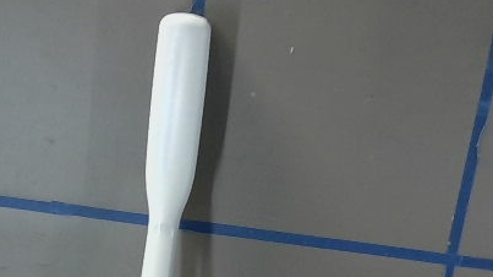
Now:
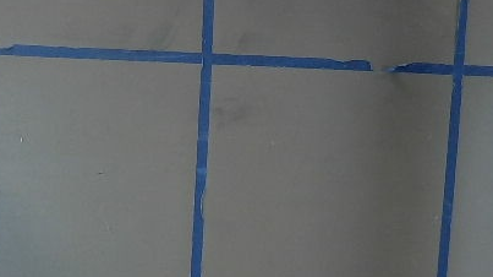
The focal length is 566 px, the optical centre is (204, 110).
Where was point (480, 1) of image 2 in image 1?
out of view
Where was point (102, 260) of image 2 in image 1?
[360, 191]
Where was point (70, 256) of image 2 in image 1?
[327, 183]
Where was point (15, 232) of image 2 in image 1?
[271, 151]
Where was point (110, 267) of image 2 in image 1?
[368, 200]
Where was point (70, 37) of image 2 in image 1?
out of view
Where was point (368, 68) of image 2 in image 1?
out of view
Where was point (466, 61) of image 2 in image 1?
out of view
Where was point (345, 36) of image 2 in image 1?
out of view
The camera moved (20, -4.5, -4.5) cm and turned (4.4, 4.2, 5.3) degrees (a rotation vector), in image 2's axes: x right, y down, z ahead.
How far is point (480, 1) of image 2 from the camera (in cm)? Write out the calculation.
Same point in image 1: out of view, so can't triangulate
Depth by eye ~ 52.9 cm
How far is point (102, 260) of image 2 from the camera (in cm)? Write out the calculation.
Same point in image 1: (360, 191)
Lens distortion: small
With the camera's turn undone = (360, 191) rotated by (-4.4, -4.2, -5.3) degrees = (327, 221)
Parallax in x = 327 - 102 = 225 px
Pixels from centre = 327 - 204 = 123 px
Depth = (focal length * move right - pixels from centre * move ahead) / parallax = (566 * 20 - 123 * (-4.5)) / 225 = (11320 - (-553.5)) / 225 = 11873.5 / 225 = 52.8 cm
